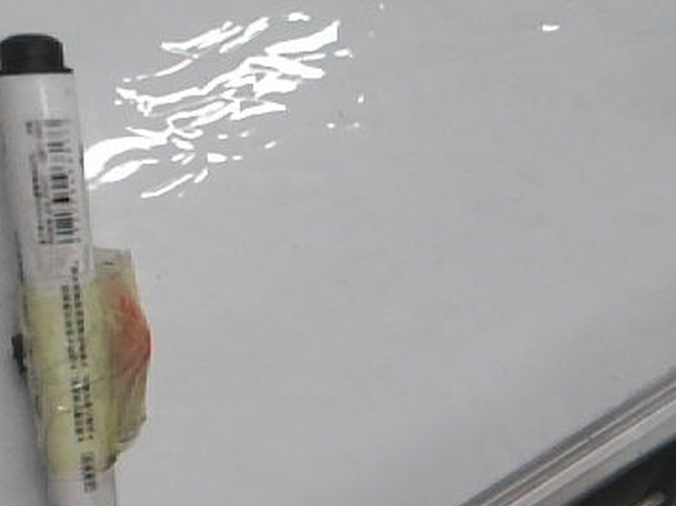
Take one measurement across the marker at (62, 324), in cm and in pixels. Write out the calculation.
True span ≈ 1.6 cm
Edge pixels: (23, 328), (98, 321)
Apparent span = √((98 - 23)² + (328 - 321)²) = 75 px
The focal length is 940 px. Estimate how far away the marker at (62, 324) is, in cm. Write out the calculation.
Depth = focal length × true span / apparent span = 940 × 1.6 / 75 = 20.1 cm
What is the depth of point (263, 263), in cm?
23.5
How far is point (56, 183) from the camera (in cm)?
18.9
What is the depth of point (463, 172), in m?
0.25
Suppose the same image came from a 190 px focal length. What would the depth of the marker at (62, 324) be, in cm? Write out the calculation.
Depth = focal length × true span / apparent span = 190 × 1.6 / 75 = 4.1 cm
